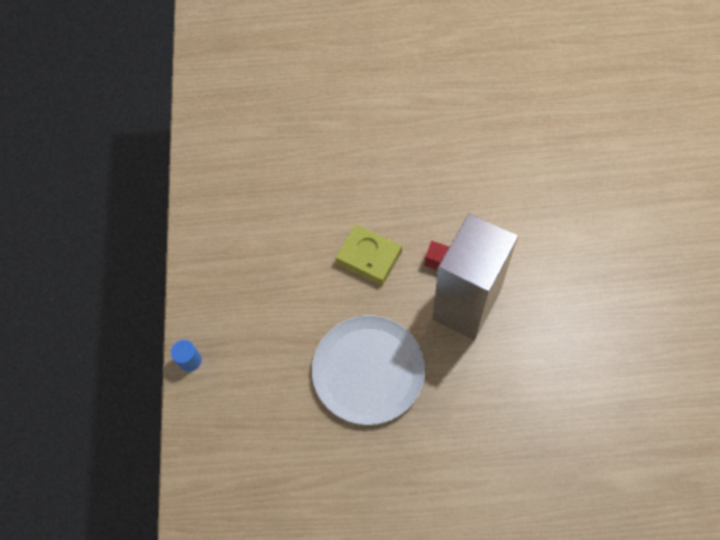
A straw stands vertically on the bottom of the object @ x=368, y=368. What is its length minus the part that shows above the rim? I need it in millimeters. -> 11 mm
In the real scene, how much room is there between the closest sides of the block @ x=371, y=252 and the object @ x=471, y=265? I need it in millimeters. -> 83 mm
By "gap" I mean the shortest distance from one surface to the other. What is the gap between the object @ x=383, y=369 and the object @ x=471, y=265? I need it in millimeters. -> 39 mm
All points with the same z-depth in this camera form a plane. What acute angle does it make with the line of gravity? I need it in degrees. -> 66°
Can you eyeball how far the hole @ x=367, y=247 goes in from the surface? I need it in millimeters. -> 6 mm
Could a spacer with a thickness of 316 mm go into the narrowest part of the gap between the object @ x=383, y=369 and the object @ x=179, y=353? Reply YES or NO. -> NO
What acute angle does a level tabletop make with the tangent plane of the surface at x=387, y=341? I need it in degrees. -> 2°
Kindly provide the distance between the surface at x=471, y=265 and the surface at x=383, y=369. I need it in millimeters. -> 216 mm
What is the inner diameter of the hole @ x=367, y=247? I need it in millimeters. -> 29 mm
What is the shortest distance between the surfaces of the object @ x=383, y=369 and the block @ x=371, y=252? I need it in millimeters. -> 50 mm
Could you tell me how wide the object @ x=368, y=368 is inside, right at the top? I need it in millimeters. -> 146 mm
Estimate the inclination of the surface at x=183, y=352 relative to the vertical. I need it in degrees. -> 89°
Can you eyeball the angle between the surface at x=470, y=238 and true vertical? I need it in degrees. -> 90°
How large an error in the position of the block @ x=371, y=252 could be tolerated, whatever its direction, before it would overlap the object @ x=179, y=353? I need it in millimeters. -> 225 mm
